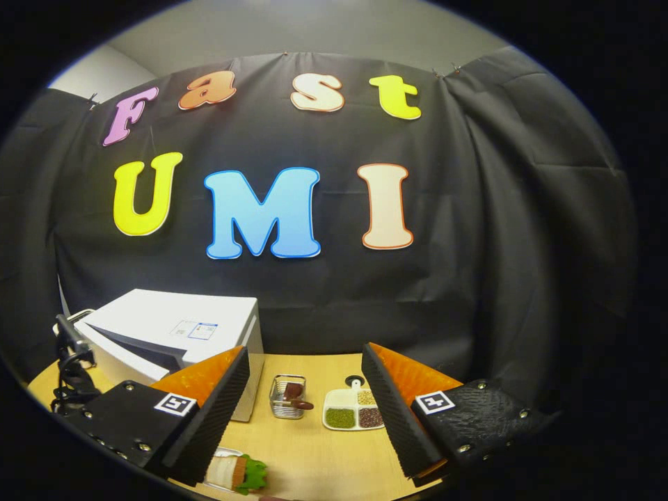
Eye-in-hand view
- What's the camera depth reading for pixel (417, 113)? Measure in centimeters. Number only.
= 64.8
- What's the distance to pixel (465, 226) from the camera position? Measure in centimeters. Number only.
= 66.1
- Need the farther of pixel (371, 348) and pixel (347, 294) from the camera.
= pixel (347, 294)
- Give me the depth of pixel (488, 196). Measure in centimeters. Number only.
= 59.5
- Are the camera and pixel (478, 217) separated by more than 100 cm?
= No.
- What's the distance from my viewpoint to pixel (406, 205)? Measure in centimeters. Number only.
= 66.8
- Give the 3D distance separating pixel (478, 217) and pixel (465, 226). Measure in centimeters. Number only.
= 6.6
